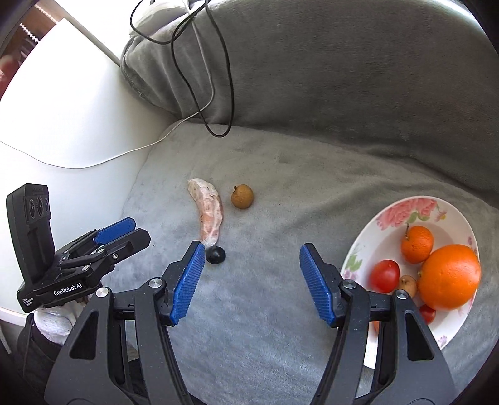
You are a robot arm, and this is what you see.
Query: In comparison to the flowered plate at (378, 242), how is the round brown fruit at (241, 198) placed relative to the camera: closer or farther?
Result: farther
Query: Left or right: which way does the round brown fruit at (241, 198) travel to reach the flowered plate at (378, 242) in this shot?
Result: right
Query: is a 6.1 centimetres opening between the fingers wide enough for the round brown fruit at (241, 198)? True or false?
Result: true
